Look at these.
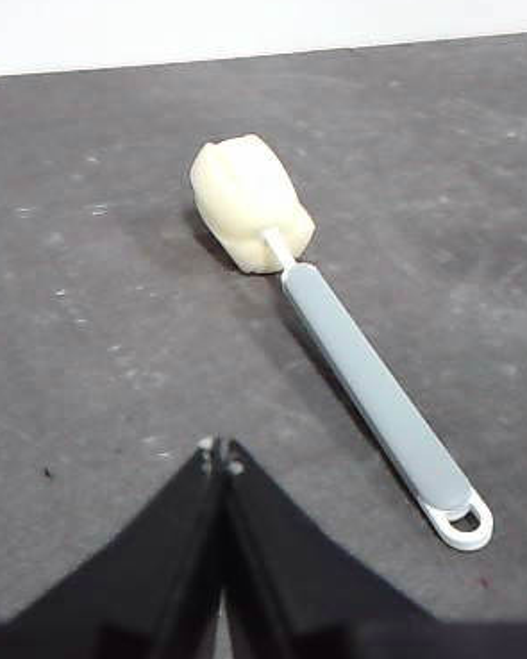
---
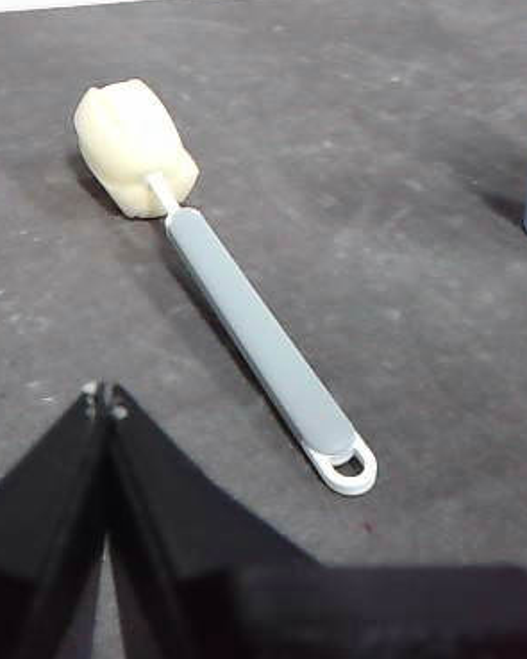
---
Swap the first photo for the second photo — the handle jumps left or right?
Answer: left
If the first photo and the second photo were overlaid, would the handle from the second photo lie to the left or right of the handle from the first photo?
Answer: left
